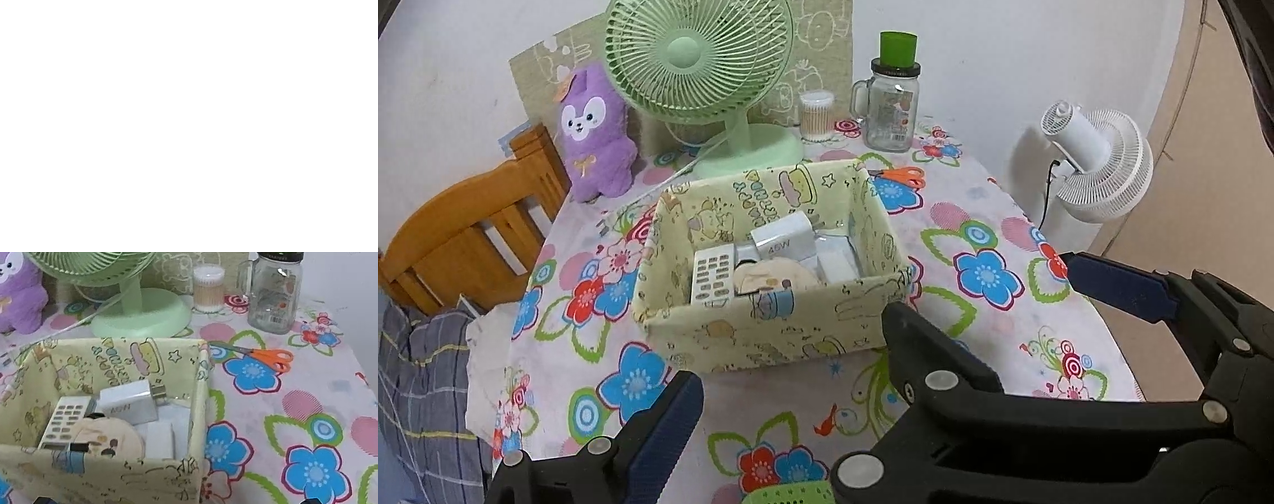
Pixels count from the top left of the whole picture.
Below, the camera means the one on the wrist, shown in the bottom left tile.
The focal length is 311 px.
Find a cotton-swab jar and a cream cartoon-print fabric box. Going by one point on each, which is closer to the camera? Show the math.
Cotton-swab jar: at (209, 287), depth ≈ 49.1 cm
Cream cartoon-print fabric box: at (99, 479), depth ≈ 23.4 cm
Depths: 23.4 < 49.1
Closer: cream cartoon-print fabric box
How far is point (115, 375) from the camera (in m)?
0.347
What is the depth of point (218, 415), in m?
0.369
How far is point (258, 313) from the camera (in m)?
0.458
